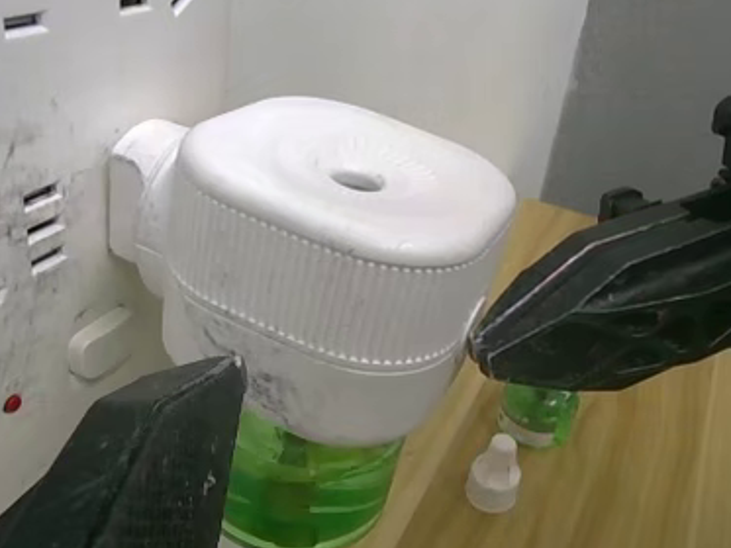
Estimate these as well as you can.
Is the surface at (x=2, y=245) less than 30 centimeters from the camera? Yes or no?
Answer:
Yes
Is the surface at (x=193, y=0) less than 30 centimeters from the camera? Yes or no?
Answer:
Yes
Is the surface at (x=412, y=392) less than 7.4 centimeters from the camera? Yes or no?
Answer:
No
Is the surface at (x=671, y=455) less than 27 centimeters from the camera? Yes or no?
Answer:
No
Is the surface at (x=490, y=228) less than 22 centimeters from the camera? Yes or no?
Answer:
Yes
Is the surface at (x=298, y=388) less than 22 centimeters from the camera? Yes or no?
Answer:
Yes
How far is the surface at (x=183, y=169) from me, looking through this camera? In cm, please.
Answer:
Approx. 13.5 centimeters
